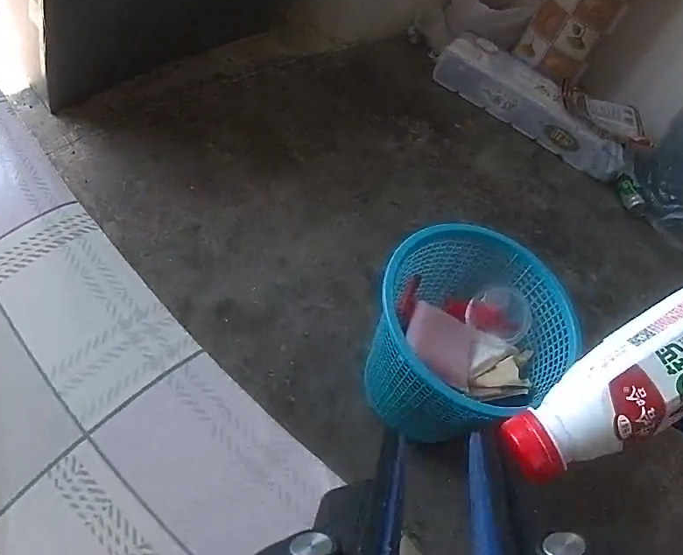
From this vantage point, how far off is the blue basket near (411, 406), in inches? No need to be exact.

Around 24in.

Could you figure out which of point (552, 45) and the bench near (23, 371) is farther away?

Point (552, 45).

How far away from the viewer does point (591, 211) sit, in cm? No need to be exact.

Around 111cm.

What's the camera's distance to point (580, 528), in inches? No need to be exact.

Around 27in.

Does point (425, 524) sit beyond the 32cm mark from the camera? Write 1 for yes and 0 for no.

1

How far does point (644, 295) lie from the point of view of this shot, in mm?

Around 1007mm.

